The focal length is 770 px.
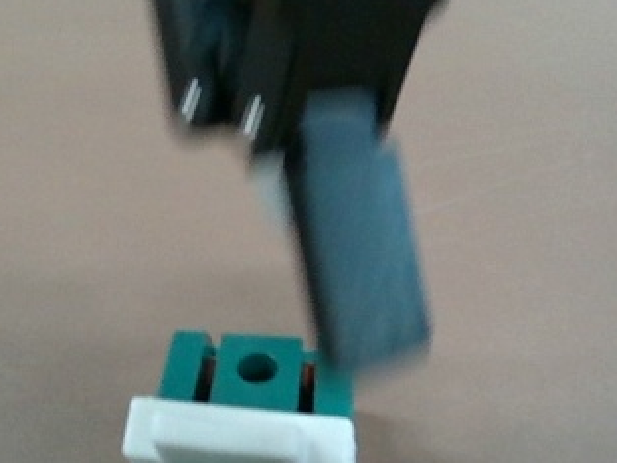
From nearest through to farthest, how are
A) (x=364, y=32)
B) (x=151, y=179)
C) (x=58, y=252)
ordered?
(x=364, y=32), (x=58, y=252), (x=151, y=179)

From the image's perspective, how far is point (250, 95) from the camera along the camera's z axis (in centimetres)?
15.2

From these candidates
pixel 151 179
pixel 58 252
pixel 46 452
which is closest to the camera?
pixel 46 452

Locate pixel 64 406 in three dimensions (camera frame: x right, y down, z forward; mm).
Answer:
(-70, 50, 216)

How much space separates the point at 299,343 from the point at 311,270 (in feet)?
0.072

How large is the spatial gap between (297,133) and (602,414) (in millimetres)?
128

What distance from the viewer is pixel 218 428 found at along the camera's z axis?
0.480ft

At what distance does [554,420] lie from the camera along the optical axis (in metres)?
0.213

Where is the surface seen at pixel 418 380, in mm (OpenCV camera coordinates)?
(33, 44, 225)

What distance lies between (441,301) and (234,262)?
7.3cm

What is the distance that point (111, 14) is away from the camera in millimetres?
449

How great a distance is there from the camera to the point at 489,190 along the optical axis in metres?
0.308

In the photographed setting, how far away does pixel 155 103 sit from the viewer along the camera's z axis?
36.2cm

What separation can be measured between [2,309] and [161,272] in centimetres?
5.3

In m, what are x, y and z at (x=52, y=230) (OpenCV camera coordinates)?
(-0.094, 0.000, 0.283)

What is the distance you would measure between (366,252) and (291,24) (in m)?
0.047

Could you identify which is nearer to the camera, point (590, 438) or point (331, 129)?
point (331, 129)

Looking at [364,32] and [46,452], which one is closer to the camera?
[364,32]

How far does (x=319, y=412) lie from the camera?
15.6cm

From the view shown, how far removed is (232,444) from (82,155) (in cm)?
21.1

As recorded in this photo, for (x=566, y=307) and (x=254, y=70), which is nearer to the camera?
(x=254, y=70)

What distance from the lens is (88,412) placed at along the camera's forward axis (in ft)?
0.701

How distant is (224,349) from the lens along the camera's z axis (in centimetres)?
16.9
